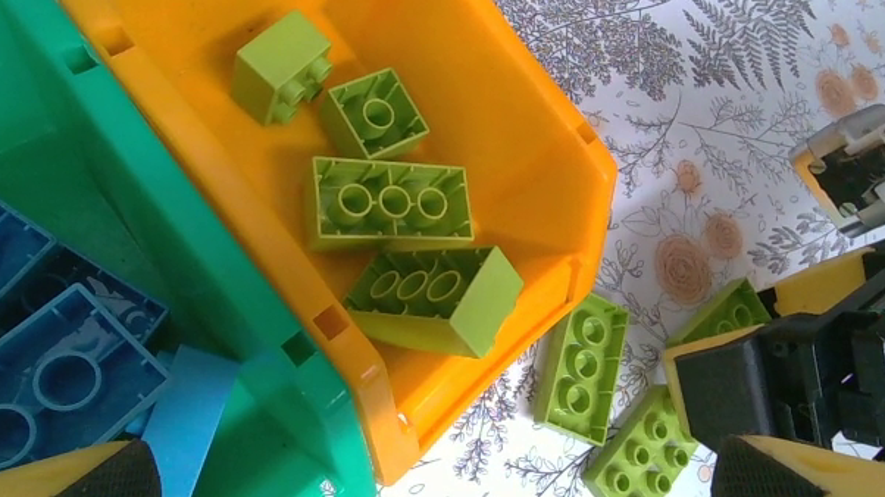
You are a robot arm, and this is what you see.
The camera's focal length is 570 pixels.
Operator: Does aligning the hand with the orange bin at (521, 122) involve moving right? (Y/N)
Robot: Y
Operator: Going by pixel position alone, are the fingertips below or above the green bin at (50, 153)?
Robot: below
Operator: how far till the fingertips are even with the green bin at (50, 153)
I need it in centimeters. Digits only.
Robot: 13
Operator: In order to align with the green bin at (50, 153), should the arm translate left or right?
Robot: left
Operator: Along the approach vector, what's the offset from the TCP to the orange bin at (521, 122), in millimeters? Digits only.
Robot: 138
